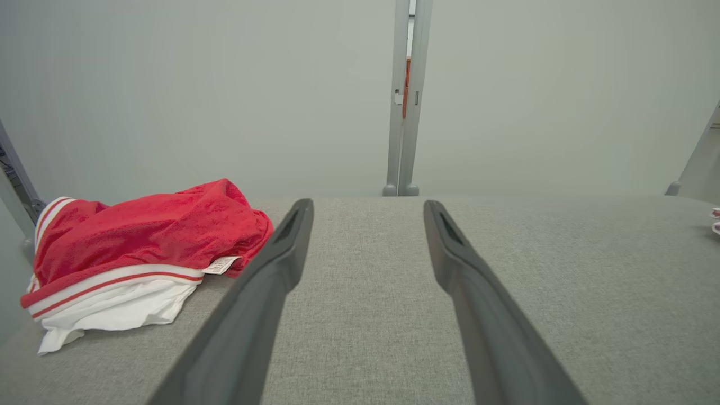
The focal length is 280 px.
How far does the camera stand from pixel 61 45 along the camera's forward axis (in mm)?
588

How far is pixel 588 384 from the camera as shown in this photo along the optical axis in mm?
201

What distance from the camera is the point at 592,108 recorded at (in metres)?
0.751

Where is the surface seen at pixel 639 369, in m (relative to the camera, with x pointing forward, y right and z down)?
(0.208, 0.228, 0.143)

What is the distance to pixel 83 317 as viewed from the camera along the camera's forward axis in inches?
9.36

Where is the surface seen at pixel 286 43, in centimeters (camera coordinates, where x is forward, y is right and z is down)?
(63.2, -17.1, -35.0)

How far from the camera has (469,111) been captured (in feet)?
2.410

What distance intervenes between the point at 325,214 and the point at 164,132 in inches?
22.39

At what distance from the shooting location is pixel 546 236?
36.5 centimetres

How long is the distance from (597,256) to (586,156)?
66.8 cm

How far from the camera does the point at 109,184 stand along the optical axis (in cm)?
75.3

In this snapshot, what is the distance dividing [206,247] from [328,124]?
0.515m

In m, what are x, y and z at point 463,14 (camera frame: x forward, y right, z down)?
(0.628, 0.242, -0.418)

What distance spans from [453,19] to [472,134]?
291mm

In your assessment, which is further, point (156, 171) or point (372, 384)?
point (156, 171)

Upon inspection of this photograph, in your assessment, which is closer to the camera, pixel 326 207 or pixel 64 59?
pixel 326 207

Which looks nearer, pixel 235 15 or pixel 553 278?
pixel 553 278

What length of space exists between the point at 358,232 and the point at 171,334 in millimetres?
225

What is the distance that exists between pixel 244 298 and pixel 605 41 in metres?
0.984

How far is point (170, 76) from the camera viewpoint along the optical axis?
64.3cm

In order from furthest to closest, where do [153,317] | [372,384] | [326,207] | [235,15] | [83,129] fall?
[83,129]
[235,15]
[326,207]
[153,317]
[372,384]

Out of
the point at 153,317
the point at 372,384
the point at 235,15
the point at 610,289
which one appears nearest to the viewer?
the point at 372,384

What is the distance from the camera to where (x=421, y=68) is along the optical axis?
2.223 feet
